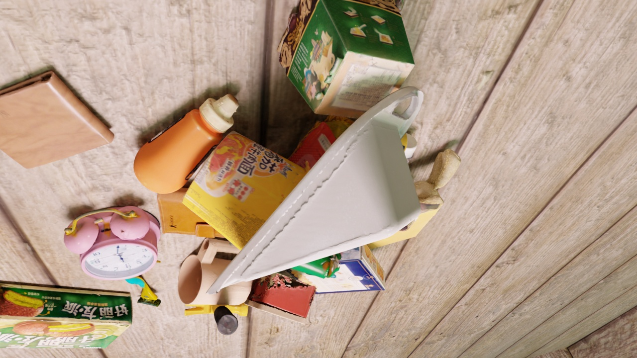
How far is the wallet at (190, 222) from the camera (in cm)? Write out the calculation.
Edge pixels: (157, 194), (223, 238)
Real size ≈ 11.7 cm
Size in the image = √((223 - 157)² + (238 - 194)²) = 79 px
Focal length ≈ 460 px
Distance from the camera = focal length × real size / size in the image = 460 × 11.7 / 79 = 68.1 cm
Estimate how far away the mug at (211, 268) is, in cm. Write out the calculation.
Edge pixels: (178, 281), (252, 281)
Real size ≈ 13.0 cm
Size in the image = 252 - 178 = 74 px
Distance from the camera = focal length × real size / size in the image = 460 × 13.0 / 74 = 80.8 cm
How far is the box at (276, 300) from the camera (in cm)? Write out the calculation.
Edge pixels: (252, 283), (311, 303)
Real size ≈ 11.1 cm
Size in the image = √((311 - 252)² + (303 - 283)²) = 62 px
Distance from the camera = focal length × real size / size in the image = 460 × 11.1 / 62 = 82.4 cm
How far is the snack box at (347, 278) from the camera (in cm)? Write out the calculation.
Edge pixels: (290, 273), (382, 267)
Real size ≈ 17.7 cm
Size in the image = √((382 - 290)² + (273 - 267)²) = 92 px
Distance from the camera = focal length × real size / size in the image = 460 × 17.7 / 92 = 88.5 cm
